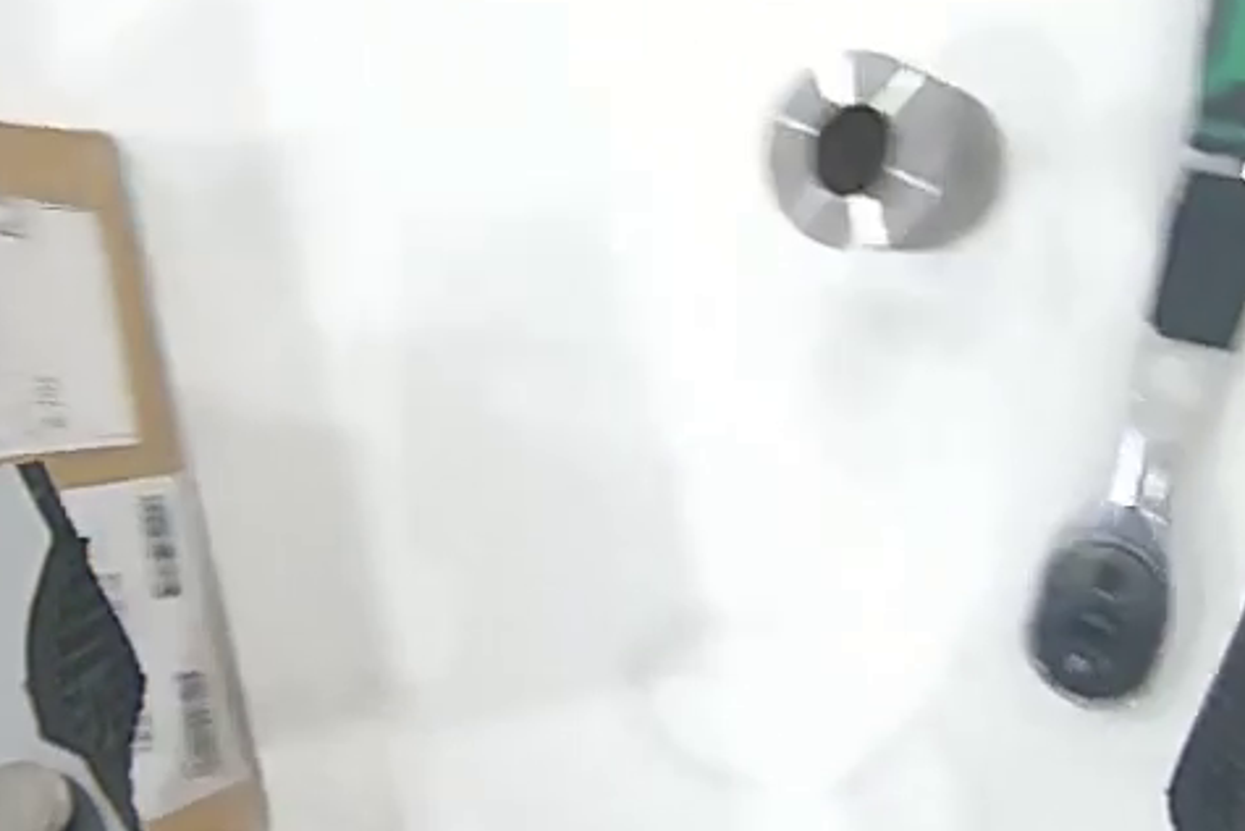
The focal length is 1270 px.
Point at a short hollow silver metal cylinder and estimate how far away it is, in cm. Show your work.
Pixel: (876, 150)
Edge pixels: (884, 53), (884, 250)
Size in pixels = 250 - 53 = 197 px
Actual size ≈ 3.8 cm
Distance from the camera = focal length · actual size / size in pixels = 1270 · 3.8 / 197 = 24.5 cm
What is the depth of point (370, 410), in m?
0.375
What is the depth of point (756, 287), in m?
0.315
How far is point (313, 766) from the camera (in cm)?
39.7
